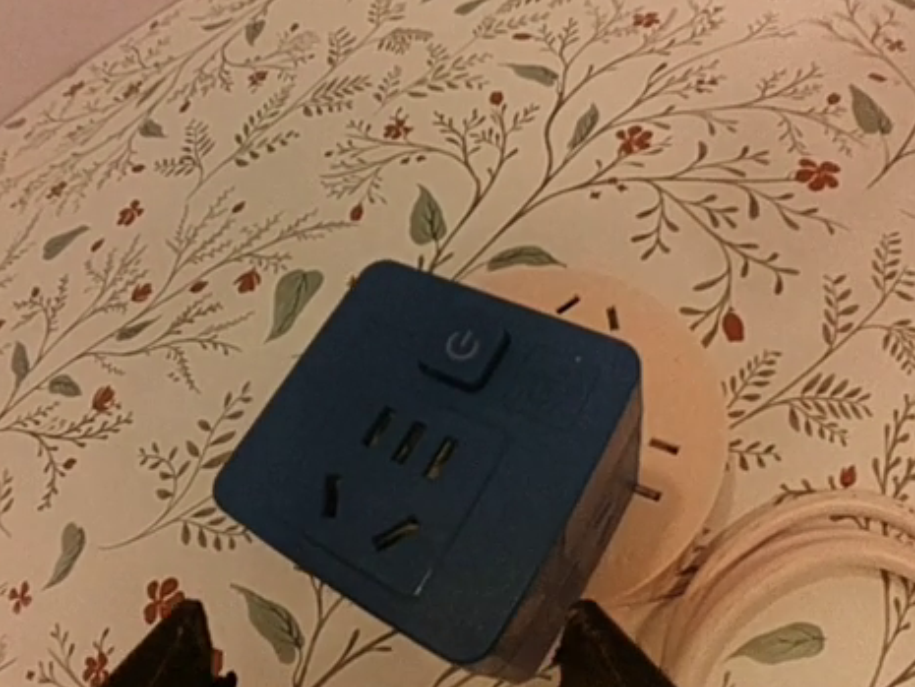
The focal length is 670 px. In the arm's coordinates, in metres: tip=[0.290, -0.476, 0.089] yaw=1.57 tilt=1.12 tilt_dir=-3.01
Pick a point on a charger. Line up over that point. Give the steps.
Charger: pixel (441, 461)
Spot straight below the gripper: (387, 641)
Offset right in the picture ≈ 0.010 m
Offset up in the picture ≈ 0.028 m
Picture right, in the arm's axes = (cos(yaw), sin(yaw)) = (cos(1.57), sin(1.57)) = (0.001, 1.000)
Picture up, in the arm's axes = (-sin(yaw), cos(yaw)) = (-1.000, 0.001)
Move = offset right * picture right + offset up * picture up = 0.010 * (0.001, 1.000) + 0.028 * (-1.000, 0.001) = (-0.028, 0.010) m
New position = tip + move = (0.290, -0.476) + (-0.028, 0.010) = (0.262, -0.466) m
Length of the move = sqrt((-0.028)^2 + 0.010^2) = 0.030 m
Lined up already (within 0.02 m)? 0.030 >= 0.02, so no
